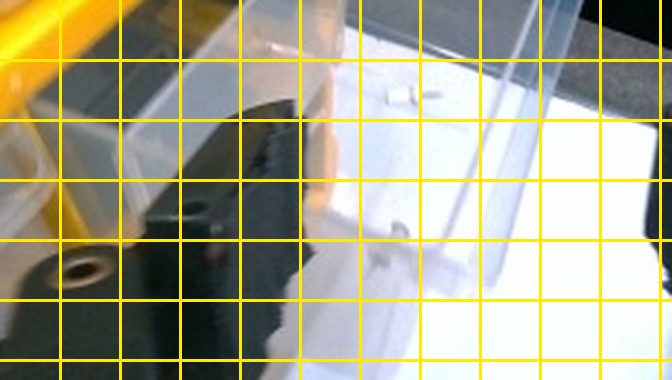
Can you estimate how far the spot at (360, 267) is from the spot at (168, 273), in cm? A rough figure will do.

6 centimetres.

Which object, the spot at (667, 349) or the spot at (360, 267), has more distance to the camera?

The spot at (667, 349).

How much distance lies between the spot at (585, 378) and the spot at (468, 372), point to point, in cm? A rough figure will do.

6 centimetres.

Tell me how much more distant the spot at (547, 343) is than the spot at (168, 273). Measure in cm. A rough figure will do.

24 centimetres.

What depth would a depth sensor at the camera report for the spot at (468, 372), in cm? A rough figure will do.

31 centimetres.

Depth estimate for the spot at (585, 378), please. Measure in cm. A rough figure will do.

31 centimetres.

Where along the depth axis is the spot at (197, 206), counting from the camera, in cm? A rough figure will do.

8 centimetres.

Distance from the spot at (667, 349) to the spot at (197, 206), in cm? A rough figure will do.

31 centimetres.

